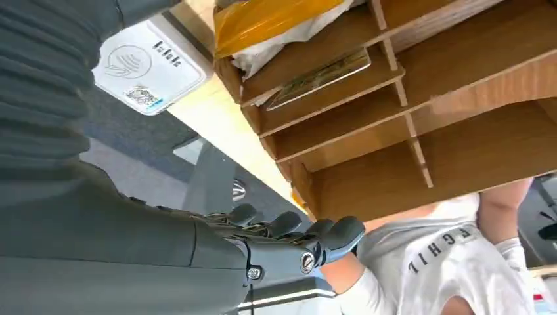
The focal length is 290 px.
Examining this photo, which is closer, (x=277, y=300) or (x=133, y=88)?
(x=133, y=88)

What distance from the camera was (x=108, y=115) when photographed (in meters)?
1.348

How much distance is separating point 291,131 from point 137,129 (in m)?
1.434

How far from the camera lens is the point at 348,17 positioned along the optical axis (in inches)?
6.95

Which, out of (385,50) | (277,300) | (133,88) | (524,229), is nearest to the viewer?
(385,50)

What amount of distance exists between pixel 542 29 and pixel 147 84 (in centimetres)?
26.9

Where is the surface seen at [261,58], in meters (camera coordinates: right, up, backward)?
(-0.012, 0.067, -0.187)

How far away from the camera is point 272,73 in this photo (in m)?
0.188

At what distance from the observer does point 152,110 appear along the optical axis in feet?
0.833

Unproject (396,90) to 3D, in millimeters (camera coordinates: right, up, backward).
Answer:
(78, 46, -188)

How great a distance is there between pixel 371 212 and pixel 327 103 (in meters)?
0.105

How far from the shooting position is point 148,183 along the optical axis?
1902 millimetres

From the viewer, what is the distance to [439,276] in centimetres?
73.1

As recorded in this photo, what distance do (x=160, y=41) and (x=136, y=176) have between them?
182.4cm

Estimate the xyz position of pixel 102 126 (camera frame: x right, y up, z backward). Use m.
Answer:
(-0.880, 0.163, -1.411)

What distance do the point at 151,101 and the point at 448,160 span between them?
0.829 ft

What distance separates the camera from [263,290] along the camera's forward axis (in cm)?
526.1

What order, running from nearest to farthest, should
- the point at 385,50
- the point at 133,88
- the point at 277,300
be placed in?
the point at 385,50
the point at 133,88
the point at 277,300

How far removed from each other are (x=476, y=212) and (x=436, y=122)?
739 millimetres

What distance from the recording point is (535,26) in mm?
167

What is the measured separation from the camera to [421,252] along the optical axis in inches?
30.06

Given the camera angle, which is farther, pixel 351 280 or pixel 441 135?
pixel 351 280

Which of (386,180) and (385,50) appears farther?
(386,180)
